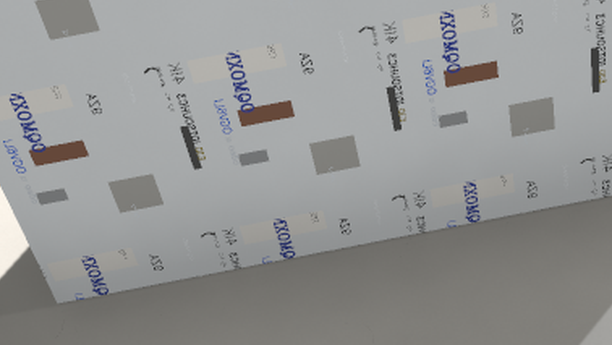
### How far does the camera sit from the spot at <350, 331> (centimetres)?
28.5 cm

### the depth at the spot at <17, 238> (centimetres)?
34.9 cm

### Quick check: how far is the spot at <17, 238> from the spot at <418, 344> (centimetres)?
14.3 cm

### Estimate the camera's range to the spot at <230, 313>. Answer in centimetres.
30.1 cm

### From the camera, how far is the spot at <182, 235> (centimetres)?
30.6 cm

